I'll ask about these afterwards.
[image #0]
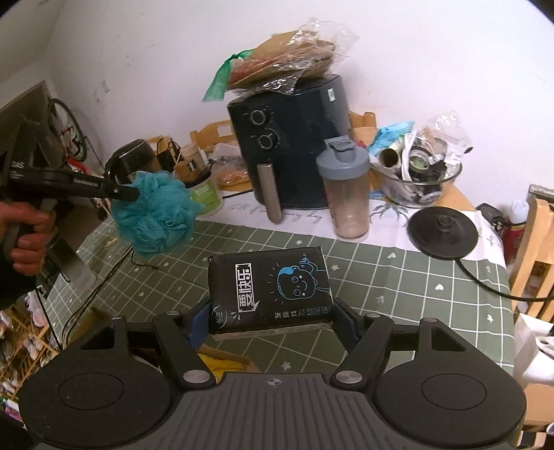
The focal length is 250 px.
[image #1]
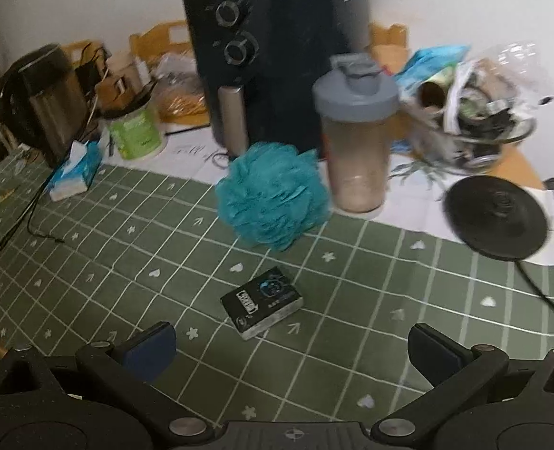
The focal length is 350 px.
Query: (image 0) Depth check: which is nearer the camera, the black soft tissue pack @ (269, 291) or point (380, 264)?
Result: The closer one is the black soft tissue pack @ (269, 291).
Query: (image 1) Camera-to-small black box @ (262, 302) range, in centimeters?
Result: Close to 35.0 cm.
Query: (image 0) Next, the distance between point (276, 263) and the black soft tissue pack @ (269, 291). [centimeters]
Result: Around 1.7 cm, point to point.
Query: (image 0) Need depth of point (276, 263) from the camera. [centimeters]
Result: About 14.0 cm from the camera.
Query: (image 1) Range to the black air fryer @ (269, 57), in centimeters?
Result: Its depth is about 41.6 cm.
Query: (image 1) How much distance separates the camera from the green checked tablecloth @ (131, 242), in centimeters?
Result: About 48.0 cm.
